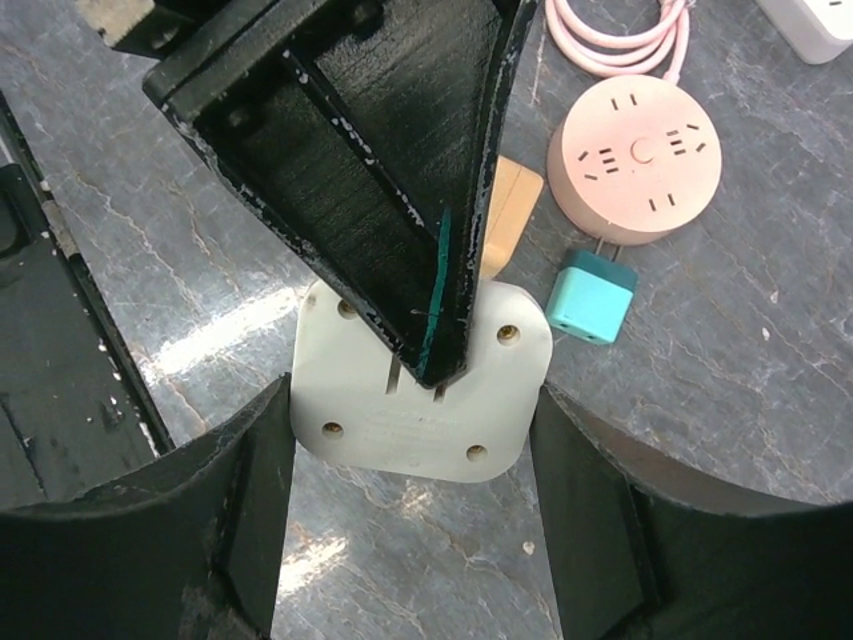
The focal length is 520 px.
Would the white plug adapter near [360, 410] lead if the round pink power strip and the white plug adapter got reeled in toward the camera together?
yes
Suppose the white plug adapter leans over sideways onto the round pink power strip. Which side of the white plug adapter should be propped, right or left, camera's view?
right
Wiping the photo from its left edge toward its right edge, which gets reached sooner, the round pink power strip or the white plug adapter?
the white plug adapter
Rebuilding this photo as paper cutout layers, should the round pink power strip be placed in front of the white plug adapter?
no
